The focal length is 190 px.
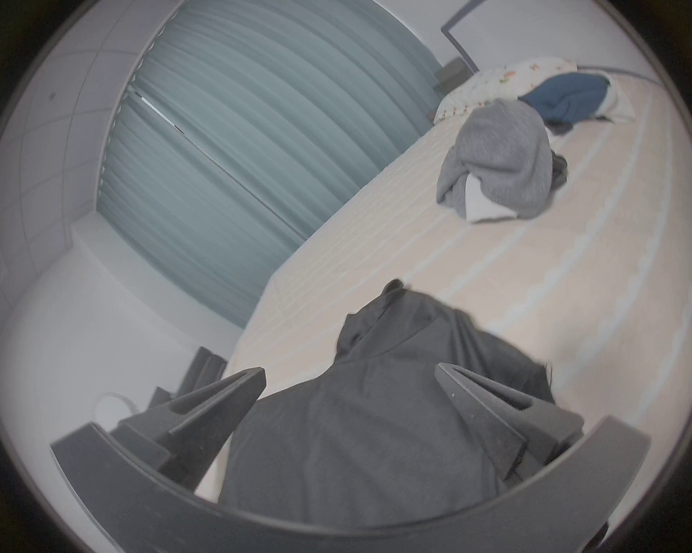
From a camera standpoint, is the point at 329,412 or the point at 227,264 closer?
the point at 329,412

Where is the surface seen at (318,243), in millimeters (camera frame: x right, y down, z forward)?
(-138, -168, 918)

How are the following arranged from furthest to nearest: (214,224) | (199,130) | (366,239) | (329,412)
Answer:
(214,224) > (199,130) > (366,239) > (329,412)

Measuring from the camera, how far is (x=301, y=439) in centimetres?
21.7

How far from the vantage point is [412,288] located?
0.906 ft

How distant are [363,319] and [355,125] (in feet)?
4.315

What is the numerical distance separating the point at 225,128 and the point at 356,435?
1723 millimetres

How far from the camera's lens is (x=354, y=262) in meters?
0.477

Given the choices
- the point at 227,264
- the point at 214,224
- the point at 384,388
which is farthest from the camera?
the point at 227,264

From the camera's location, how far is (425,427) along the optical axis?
13.9 cm

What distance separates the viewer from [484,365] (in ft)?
0.435

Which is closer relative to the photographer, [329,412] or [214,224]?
[329,412]

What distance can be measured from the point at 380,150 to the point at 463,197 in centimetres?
114.0

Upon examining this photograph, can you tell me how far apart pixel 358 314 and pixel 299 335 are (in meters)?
0.216

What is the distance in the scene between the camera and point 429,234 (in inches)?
12.70

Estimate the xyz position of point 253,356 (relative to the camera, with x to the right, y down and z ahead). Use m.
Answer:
(-0.331, 0.285, 0.595)

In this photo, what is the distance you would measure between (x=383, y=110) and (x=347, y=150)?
1.235 feet

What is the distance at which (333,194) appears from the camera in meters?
1.300

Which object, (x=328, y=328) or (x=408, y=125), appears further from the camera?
(x=408, y=125)

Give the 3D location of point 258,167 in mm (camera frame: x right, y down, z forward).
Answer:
(-646, -802, 1179)

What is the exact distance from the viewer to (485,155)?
19.3cm

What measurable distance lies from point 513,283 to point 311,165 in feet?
4.467

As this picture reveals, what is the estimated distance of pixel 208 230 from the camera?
4.813ft
